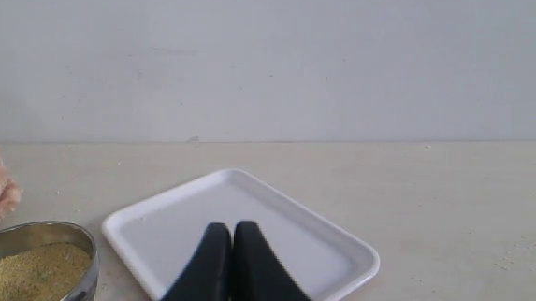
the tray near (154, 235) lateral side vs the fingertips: left
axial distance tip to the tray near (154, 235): 338 mm
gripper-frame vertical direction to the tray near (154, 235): down
